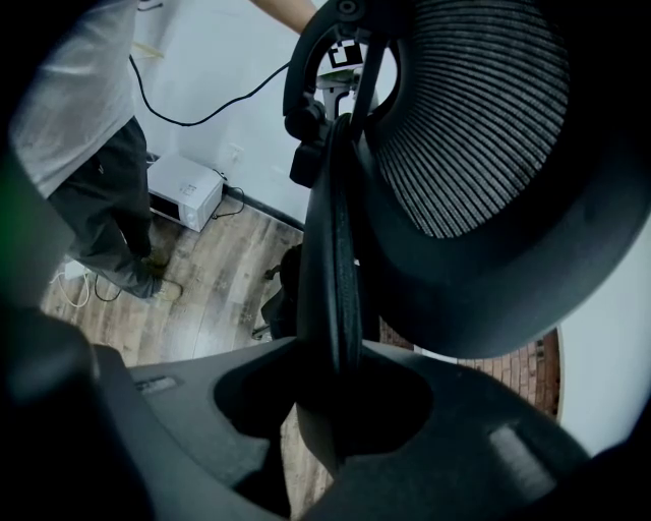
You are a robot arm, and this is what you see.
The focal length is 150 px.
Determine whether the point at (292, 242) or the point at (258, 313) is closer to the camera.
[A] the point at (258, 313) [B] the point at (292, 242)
A
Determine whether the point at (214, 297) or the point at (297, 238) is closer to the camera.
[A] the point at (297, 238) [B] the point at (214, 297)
B
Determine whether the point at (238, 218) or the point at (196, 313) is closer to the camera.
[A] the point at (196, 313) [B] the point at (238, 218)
A
